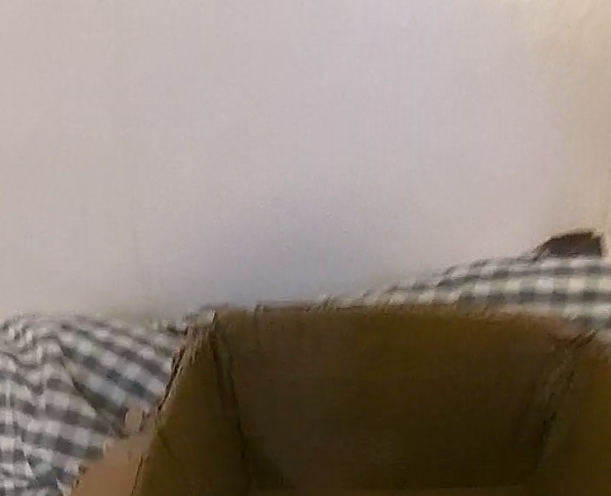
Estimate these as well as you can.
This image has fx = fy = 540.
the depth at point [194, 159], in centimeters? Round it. I'd estimate 44 cm.
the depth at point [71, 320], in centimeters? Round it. I'd estimate 37 cm.
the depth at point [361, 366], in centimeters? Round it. I'd estimate 29 cm.
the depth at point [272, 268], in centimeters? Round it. I'd estimate 46 cm.
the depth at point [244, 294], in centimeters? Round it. I'd estimate 47 cm.
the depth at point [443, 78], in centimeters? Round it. I'd estimate 38 cm.
